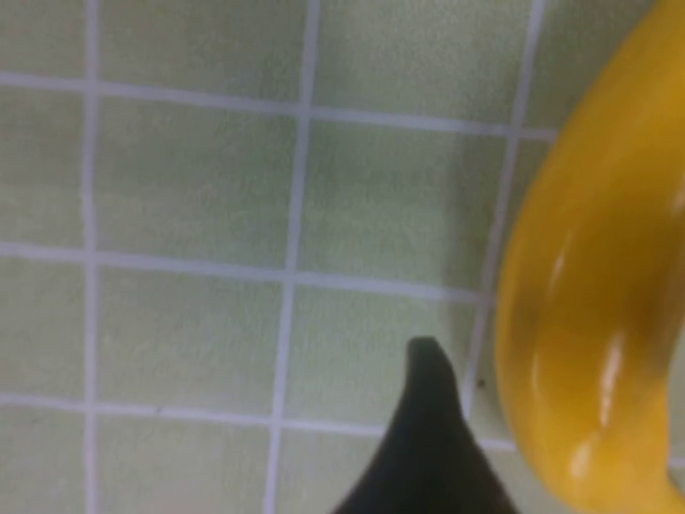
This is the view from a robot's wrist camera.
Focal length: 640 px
The camera depth at the surface at x=109, y=396 is 16.9 cm.
The distance from the camera to the surface at x=436, y=335 is 16.6 cm.
From the viewpoint of this photo, the surface at x=491, y=110 is 15.3 cm away.
The distance from the surface at x=246, y=155 to the surface at x=481, y=338 is 7.5 cm.
Along the camera's viewing axis, the surface at x=71, y=19 is 14.7 cm out.
The camera depth at the surface at x=246, y=155 is 15.4 cm.
The z-distance from the camera to the surface at x=26, y=490 is 17.6 cm.
The distance between the camera and the surface at x=481, y=338 comes out to 16.7 cm.
